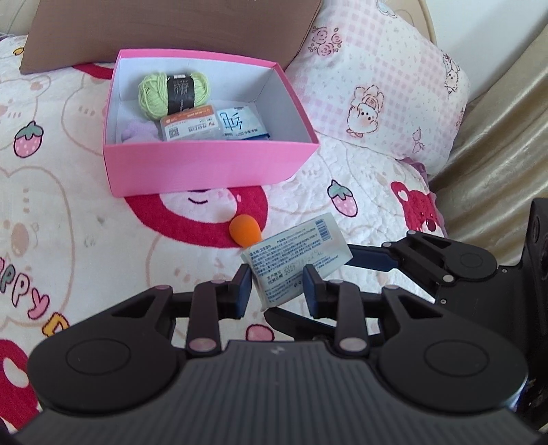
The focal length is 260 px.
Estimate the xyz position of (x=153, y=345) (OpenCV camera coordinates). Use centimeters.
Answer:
(-3.2, 3.5, 5.5)

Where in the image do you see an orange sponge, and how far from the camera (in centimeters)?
[244, 230], 33.8 centimeters

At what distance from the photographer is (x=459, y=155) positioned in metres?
0.82

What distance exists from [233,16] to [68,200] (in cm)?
42.6

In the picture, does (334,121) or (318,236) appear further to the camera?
(334,121)

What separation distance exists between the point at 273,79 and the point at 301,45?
145 millimetres

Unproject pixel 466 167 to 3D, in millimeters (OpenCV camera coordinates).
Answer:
(774, -178, 818)

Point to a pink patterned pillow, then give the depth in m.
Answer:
[384, 82], 0.524 m

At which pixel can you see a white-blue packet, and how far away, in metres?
(241, 122), 0.434 metres

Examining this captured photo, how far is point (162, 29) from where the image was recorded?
356 millimetres

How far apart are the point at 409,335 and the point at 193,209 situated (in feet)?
1.06

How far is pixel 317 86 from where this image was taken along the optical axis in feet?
1.59

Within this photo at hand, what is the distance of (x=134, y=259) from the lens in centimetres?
27.0

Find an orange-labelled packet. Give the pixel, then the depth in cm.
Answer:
[192, 127], 34.7 cm

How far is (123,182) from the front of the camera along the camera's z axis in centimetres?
27.5

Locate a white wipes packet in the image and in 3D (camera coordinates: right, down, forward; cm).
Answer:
(297, 257), at (1.3, 2.9, 16.0)

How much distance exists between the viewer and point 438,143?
0.66 metres

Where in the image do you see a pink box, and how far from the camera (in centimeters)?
(212, 168), 32.2 centimeters

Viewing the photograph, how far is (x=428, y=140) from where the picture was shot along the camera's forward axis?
0.64 metres

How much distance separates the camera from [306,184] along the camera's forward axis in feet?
1.52

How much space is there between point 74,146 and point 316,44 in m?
0.51

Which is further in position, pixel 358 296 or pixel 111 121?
pixel 111 121

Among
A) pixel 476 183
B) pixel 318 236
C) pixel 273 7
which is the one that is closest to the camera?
pixel 318 236
